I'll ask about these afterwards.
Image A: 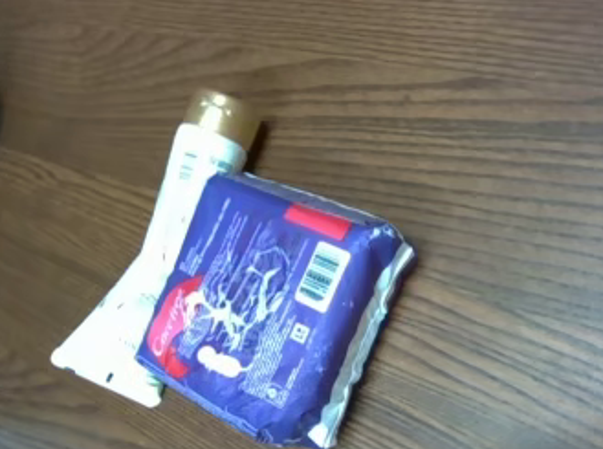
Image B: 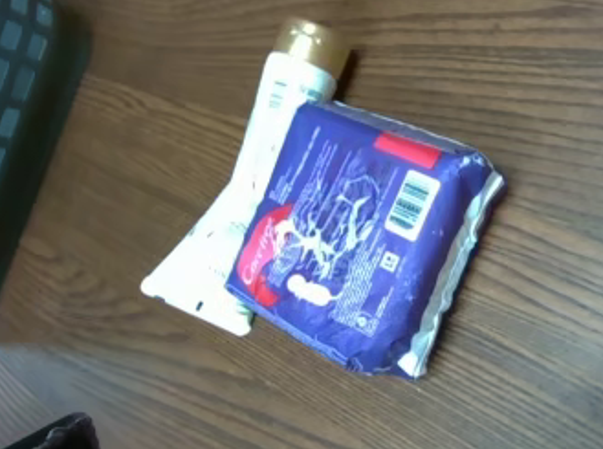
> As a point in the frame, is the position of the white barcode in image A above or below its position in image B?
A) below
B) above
A) below
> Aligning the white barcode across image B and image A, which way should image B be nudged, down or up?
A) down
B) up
A) down
